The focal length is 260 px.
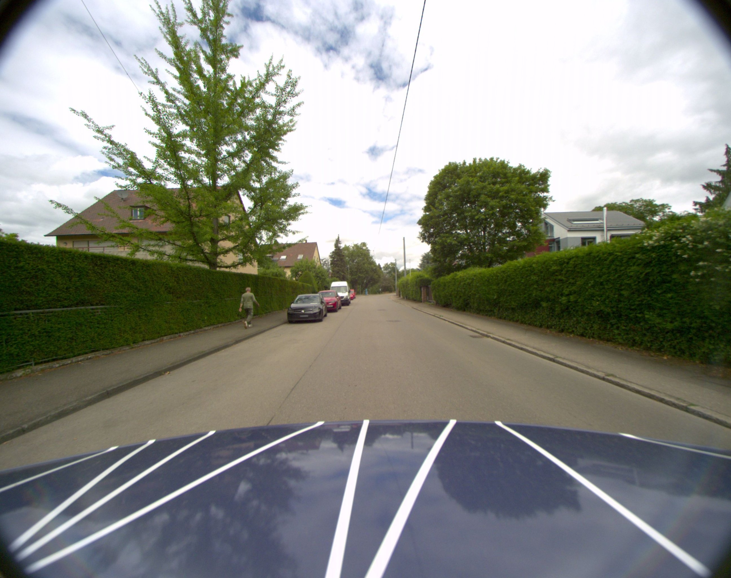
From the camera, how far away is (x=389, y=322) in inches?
516

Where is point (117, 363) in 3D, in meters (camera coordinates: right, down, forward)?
(-5.82, 1.66, 5.99)

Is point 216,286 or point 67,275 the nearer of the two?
point 67,275

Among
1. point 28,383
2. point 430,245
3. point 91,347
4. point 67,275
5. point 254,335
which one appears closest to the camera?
point 28,383

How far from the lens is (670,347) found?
4930 millimetres

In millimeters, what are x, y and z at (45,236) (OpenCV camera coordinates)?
(-24153, -4160, 19295)

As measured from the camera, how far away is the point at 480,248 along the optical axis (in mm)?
18355

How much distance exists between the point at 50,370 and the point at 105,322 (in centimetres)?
138

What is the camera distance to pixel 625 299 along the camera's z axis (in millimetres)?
5422

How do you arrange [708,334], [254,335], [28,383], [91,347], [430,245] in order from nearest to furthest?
[708,334]
[28,383]
[91,347]
[254,335]
[430,245]

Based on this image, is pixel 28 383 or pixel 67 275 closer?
pixel 28 383

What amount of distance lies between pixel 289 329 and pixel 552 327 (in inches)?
397

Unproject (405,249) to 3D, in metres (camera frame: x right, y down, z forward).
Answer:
(5.69, -6.26, 37.64)

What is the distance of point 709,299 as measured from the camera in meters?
4.12

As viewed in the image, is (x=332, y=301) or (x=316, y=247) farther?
(x=316, y=247)

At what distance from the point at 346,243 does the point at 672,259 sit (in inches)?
3051

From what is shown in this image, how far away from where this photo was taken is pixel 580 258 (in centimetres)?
663

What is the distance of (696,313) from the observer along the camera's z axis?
4.36 meters

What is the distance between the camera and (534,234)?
17002 mm

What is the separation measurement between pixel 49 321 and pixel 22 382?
3.83 feet

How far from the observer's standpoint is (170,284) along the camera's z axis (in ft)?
26.1

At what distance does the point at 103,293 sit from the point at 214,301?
14.4ft

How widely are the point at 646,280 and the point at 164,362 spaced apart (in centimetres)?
1047
